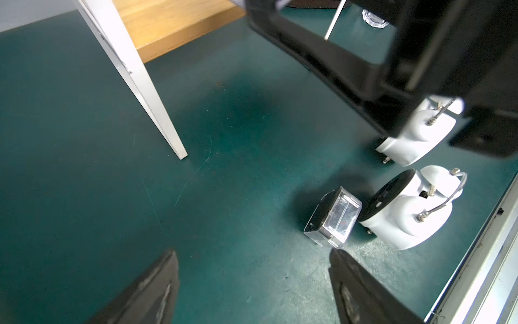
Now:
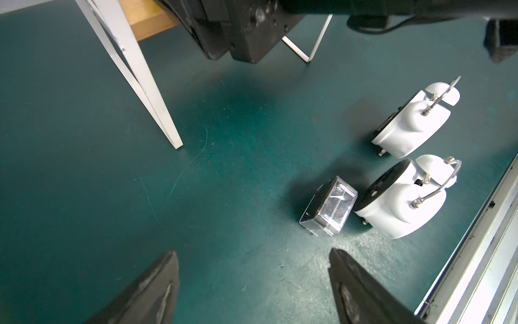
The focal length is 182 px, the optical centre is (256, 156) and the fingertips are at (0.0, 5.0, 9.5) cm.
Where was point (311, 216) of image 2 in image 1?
[315, 227]
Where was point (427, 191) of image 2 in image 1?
[433, 204]
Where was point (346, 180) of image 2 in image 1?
[350, 190]
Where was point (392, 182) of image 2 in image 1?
[397, 193]
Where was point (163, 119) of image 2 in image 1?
[167, 133]
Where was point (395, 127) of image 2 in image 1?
[400, 136]
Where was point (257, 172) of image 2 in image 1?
[261, 181]
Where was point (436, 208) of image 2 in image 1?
[442, 221]
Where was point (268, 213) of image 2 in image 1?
[272, 223]
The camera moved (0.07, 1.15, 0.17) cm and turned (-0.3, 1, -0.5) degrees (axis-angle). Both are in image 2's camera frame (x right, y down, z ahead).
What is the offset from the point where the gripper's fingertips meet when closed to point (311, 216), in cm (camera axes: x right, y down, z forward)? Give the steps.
Match in image 1: (315, 227)
Lens distortion: small
With the camera's turn undone = (315, 227) rotated by (0.3, -1, 0.5) degrees = (311, 226)
Disparity in y = 226 - 216 = 10 px
Pixels from centre = 226 - 156 = 70 px
Depth = (focal length * move down - pixels from centre * move ahead) / disparity = (182 * 1.15 - 70 * 0.17) / 10 = (209.3 - 11.9) / 10 = 197.4 / 10 = 19.7 cm
Right of the camera: about 6.0 cm
Down from the camera: about 6.1 cm
From the fingertips = (right, down, depth) - fingertips = (6.0, 6.1, 19.7) - (0.0, 5.0, 9.5) = (6.0, 1.1, 10.2) cm
If I closed now, would that point be between the fingertips? no
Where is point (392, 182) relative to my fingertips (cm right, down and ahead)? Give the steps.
Match in image 1: (397, 193)
Lens distortion: small, but non-square pixels can throw off triangulation
Depth by eye: about 18.9 cm
Right of the camera: about 14.3 cm
Down from the camera: about 2.5 cm
From the fingertips = (right, down, depth) - fingertips = (14.3, 2.5, 18.9) - (0.0, 5.0, 9.5) = (14.3, -2.5, 9.4) cm
If I closed now, would that point be between the fingertips? no
